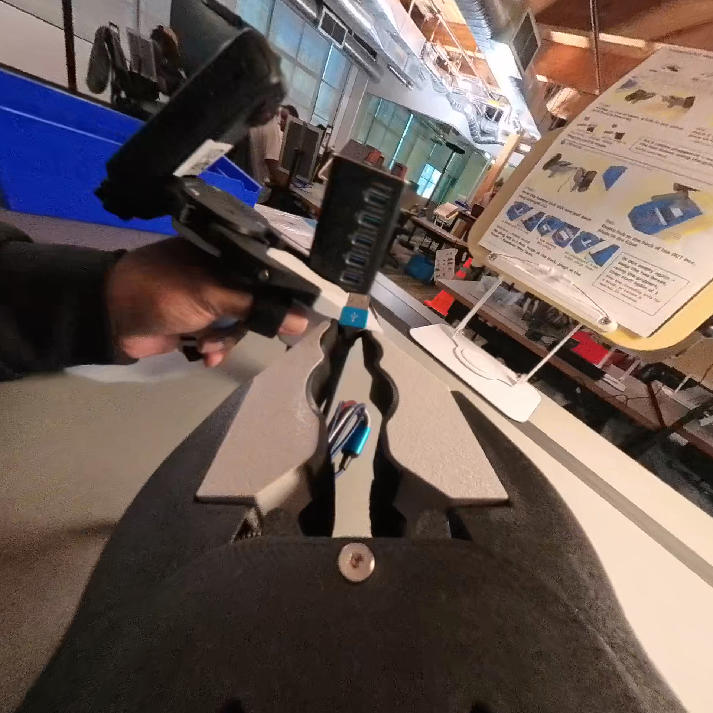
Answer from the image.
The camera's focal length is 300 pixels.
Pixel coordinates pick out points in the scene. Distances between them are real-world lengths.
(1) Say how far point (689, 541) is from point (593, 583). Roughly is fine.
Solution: roughly 51 cm
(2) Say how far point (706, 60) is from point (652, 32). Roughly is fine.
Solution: roughly 435 cm
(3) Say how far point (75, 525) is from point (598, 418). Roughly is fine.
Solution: roughly 180 cm
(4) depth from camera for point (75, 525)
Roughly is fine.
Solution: roughly 15 cm
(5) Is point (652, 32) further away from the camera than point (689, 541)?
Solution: yes
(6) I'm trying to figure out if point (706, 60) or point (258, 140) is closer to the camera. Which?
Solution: point (706, 60)
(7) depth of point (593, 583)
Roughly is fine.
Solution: roughly 5 cm
